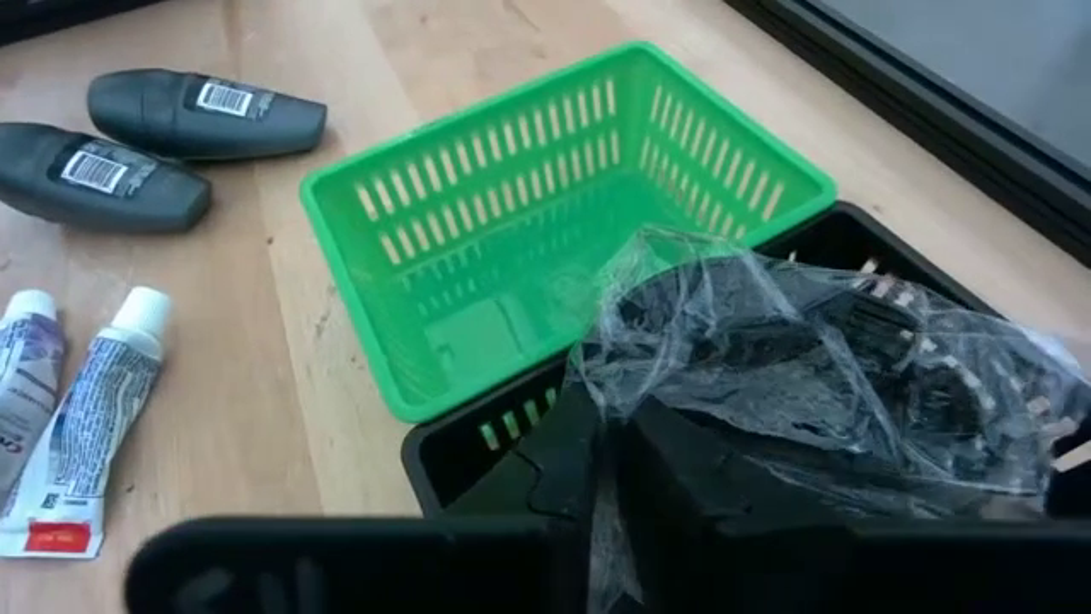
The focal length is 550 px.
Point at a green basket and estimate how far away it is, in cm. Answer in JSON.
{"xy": [474, 215], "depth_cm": 23.8}
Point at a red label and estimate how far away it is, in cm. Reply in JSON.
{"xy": [55, 536], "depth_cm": 18.3}
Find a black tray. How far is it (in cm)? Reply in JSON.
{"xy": [449, 449], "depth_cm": 14.4}
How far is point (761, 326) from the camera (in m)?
0.117
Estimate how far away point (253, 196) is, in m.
0.282
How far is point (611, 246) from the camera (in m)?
0.238
